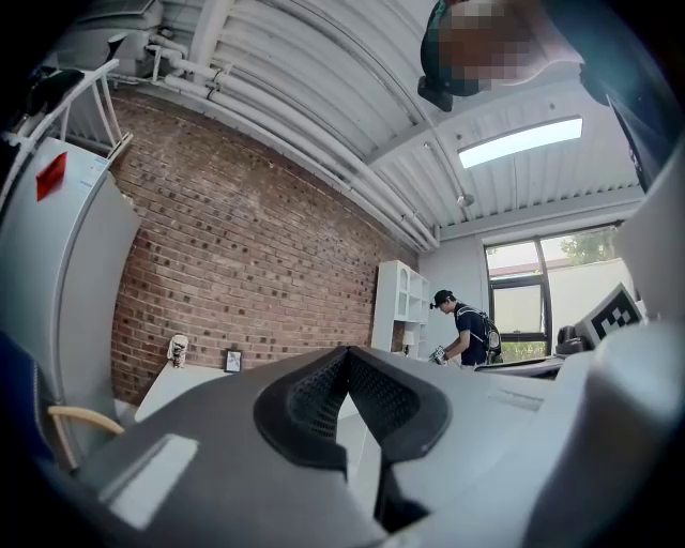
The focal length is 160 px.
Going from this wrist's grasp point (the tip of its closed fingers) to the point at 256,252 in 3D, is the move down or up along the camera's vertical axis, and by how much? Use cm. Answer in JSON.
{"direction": "up", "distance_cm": 17.5}

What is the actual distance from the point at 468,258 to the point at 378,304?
169.2cm

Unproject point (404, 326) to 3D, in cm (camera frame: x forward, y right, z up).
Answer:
(200.8, 78.5, -75.9)

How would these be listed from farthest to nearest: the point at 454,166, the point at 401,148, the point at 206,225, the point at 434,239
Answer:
the point at 434,239, the point at 454,166, the point at 401,148, the point at 206,225

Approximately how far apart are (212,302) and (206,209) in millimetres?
596

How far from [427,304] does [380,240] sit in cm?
113.6

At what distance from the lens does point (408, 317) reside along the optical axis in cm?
181.1

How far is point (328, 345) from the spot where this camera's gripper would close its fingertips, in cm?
137.2

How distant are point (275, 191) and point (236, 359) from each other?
1241 mm

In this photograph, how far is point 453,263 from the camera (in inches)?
90.26

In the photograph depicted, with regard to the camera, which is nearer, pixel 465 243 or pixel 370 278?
pixel 370 278

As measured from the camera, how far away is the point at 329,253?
1.459 m

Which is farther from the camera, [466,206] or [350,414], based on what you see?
[466,206]

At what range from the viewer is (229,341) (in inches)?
33.28

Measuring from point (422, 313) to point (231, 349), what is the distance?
2.108m

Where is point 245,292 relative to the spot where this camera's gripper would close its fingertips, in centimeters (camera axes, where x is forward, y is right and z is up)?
(84.9, -65.4, -9.7)

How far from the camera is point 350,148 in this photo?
141.5 cm

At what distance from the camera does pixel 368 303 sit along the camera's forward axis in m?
1.740

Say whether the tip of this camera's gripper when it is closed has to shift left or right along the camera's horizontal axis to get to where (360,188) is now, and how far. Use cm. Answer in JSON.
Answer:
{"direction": "right", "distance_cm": 14.7}

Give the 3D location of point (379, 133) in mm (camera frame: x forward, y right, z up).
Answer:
(1233, 325, 1277)

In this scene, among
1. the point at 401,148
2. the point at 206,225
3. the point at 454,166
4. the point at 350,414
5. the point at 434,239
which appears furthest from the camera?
the point at 434,239

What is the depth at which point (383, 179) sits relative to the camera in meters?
1.720

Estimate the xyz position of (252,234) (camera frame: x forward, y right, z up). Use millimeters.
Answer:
(1022, -640, 241)

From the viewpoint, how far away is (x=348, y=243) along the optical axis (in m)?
1.636

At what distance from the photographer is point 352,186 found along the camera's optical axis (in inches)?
60.68

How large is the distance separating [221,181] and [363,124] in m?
1.277

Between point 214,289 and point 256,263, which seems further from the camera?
point 256,263
